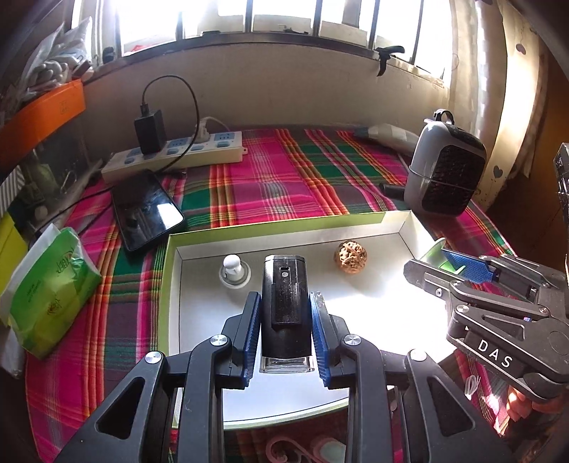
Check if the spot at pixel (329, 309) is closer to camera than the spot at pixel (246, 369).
no
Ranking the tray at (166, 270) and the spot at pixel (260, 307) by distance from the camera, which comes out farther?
tray at (166, 270)
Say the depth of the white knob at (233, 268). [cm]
15.4
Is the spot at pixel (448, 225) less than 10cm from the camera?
no
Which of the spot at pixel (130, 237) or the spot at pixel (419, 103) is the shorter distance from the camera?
spot at pixel (130, 237)
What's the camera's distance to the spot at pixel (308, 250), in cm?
20.3
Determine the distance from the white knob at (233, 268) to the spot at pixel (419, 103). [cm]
62.8
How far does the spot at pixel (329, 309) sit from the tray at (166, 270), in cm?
12.9
